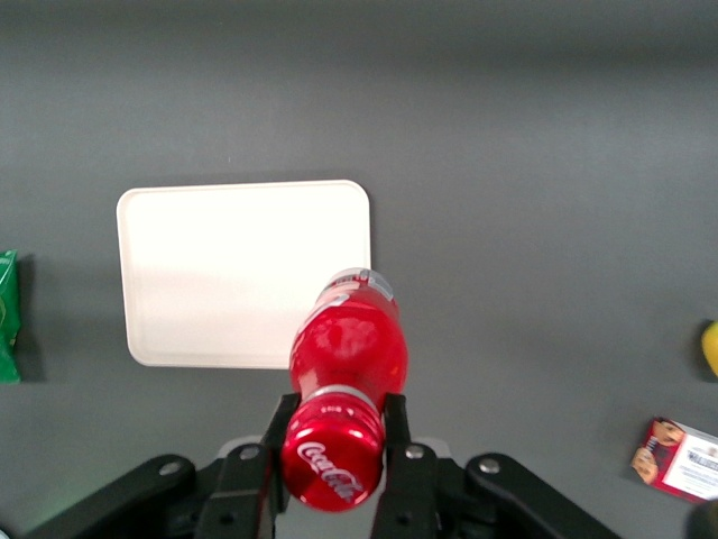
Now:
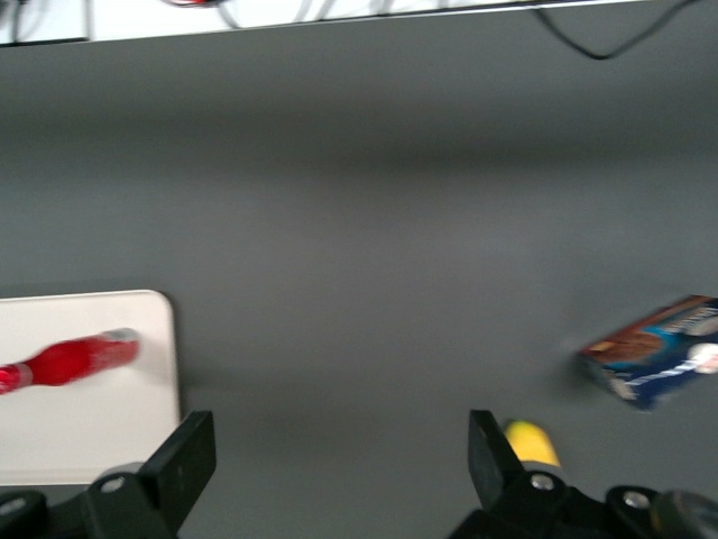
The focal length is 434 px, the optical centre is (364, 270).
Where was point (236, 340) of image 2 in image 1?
[430, 235]
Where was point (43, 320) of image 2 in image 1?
[230, 210]
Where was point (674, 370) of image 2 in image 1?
out of view
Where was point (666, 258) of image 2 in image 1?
out of view
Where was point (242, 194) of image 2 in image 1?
[445, 86]
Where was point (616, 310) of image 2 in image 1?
out of view
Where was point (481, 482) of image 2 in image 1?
on the gripper
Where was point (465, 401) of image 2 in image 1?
[658, 301]
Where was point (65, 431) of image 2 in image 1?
[251, 319]
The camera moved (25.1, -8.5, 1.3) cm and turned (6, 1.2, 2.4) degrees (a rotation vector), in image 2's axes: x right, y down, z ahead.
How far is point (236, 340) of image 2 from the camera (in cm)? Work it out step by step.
Match in image 1: (430, 235)
Lens distortion: small
Without the rotation = (430, 235) rotated by (-6, -1.2, -2.4) degrees = (420, 278)
Shift in x = 420 − 236 = 184 px
Pixels from centre = 420 − 364 = 56 px
Depth = (focal length × move right − pixels from centre × move ahead) ÷ shift = (434 × 25.1 − 56 × 1.3) ÷ 184 = (10893.4 − 72.8) ÷ 184 = 10820.6 ÷ 184 = 58.8 cm
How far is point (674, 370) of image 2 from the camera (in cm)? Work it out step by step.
Match in image 1: out of view, so can't triangulate
Depth ≈ 43.3 cm
